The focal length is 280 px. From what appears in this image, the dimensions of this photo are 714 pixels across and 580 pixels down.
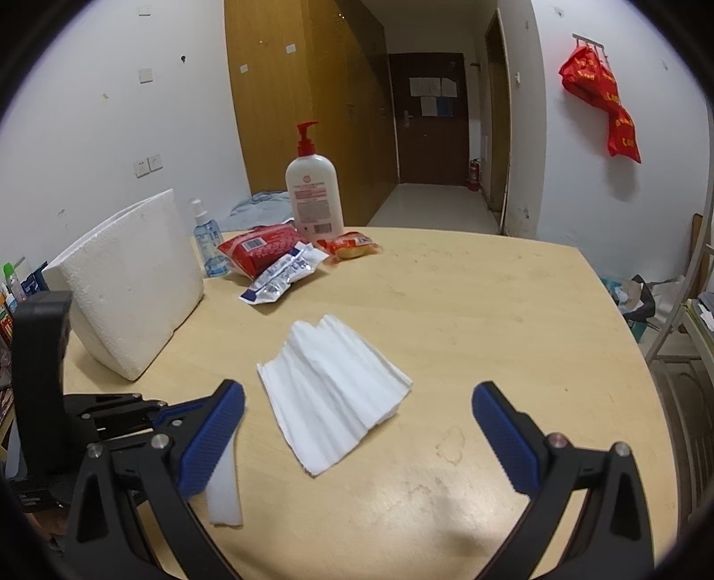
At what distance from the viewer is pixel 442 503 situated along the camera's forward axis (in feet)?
0.426

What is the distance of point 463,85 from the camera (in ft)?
8.547

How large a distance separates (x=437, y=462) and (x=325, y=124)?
6.017 feet

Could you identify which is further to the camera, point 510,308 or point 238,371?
point 510,308

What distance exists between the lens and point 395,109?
313.0cm

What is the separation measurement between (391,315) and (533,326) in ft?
0.500

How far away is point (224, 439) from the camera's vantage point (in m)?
0.084

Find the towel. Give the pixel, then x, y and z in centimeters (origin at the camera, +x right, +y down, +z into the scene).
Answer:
(335, 392), at (-1.6, 6.4, 19.2)

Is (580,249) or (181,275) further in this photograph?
(580,249)

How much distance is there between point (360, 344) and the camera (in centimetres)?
23.4

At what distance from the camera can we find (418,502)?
133 millimetres

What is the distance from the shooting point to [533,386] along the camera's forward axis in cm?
18.6

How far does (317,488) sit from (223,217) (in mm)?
1768

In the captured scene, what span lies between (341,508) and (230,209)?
6.042 ft

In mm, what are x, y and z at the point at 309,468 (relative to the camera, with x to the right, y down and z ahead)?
(-32, 109, 156)

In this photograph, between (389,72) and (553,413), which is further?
(389,72)

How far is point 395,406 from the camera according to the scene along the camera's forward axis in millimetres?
181

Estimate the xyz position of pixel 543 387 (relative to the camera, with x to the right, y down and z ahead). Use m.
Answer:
(0.155, 0.070, 0.183)
